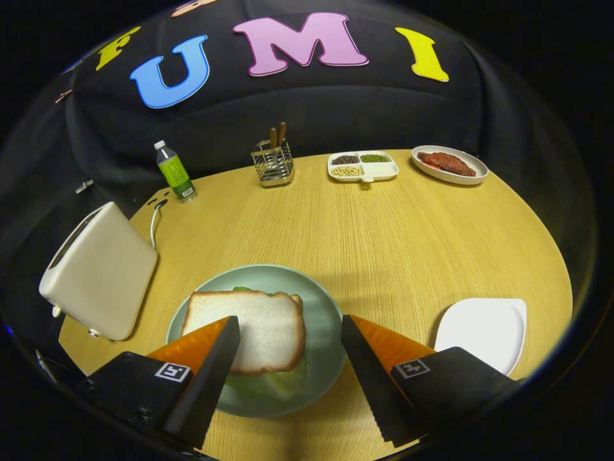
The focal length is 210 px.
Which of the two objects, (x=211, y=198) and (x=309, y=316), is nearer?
(x=309, y=316)

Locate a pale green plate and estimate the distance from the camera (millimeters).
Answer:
(325, 333), 185 millimeters

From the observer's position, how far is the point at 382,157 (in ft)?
1.519

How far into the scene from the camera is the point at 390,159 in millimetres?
446

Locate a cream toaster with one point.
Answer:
(101,272)

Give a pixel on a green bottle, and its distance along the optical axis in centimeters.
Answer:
[176, 171], 47.9 centimeters

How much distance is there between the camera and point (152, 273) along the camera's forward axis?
12.52 inches

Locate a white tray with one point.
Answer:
[485, 330]

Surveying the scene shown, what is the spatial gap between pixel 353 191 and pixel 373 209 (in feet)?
0.236

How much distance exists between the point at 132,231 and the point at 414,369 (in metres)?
0.411

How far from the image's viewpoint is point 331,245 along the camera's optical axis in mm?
303

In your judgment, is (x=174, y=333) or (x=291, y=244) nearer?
(x=174, y=333)

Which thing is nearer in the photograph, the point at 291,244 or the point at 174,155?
the point at 291,244

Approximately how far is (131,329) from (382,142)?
0.803 meters

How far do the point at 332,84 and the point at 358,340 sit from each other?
65.9cm

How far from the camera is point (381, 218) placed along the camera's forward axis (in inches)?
12.80

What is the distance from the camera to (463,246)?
244mm

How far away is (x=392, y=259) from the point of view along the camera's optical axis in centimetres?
25.9

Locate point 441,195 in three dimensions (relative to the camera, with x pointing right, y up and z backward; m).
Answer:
(0.263, 0.080, -0.344)

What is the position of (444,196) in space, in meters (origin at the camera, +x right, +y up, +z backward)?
(0.269, 0.077, -0.340)

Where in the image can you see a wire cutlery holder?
(274, 163)

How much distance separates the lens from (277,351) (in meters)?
0.148
